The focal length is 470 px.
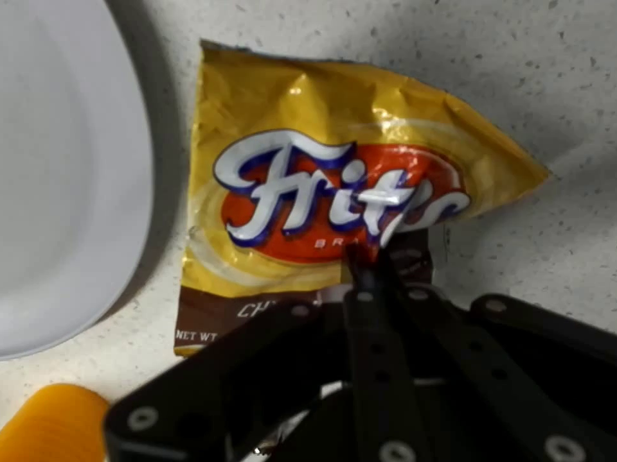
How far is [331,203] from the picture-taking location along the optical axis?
0.466ft

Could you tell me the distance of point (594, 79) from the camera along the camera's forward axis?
188 millimetres

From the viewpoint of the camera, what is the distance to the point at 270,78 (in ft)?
0.404

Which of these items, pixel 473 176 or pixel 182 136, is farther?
pixel 182 136

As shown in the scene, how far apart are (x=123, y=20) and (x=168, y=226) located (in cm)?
9.3

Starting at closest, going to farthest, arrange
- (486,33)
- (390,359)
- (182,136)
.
1. (390,359)
2. (486,33)
3. (182,136)

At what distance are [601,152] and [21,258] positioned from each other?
0.274 meters

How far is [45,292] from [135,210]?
3.15 inches

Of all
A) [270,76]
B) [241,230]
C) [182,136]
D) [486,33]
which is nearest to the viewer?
[270,76]

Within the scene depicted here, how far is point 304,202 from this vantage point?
0.142 meters

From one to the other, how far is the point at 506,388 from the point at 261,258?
0.283 feet

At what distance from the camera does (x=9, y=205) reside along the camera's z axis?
21.8 cm

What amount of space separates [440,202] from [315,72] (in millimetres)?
55

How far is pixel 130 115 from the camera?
7.40 inches

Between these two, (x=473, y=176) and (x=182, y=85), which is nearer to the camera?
(x=473, y=176)

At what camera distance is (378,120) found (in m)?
0.128

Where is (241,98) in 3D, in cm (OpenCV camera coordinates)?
(-1.8, -3.6, 12.5)

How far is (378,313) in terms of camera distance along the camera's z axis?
11.4 centimetres

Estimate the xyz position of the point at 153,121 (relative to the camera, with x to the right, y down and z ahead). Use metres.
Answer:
(-0.067, -0.048, 0.200)

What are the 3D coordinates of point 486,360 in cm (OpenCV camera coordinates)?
(3.4, 2.5, 9.3)

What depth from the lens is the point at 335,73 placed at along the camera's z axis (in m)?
0.124

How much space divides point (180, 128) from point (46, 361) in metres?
0.174

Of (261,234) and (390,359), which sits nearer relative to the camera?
(390,359)
